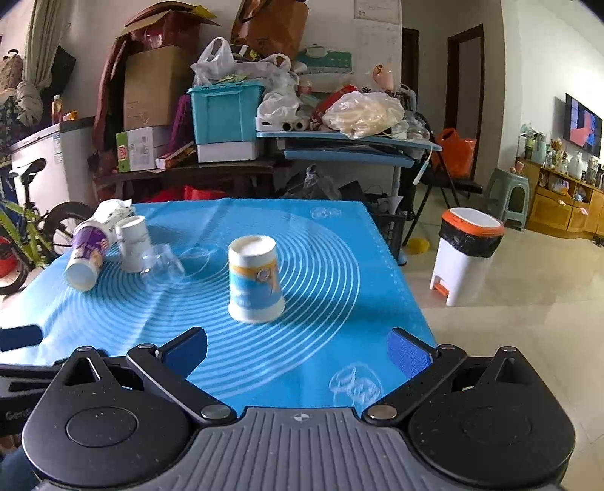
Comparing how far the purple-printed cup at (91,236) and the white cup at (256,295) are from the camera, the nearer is the white cup.
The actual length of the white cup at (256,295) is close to 9.4 centimetres.
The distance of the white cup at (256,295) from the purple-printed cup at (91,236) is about 31.1 centimetres.
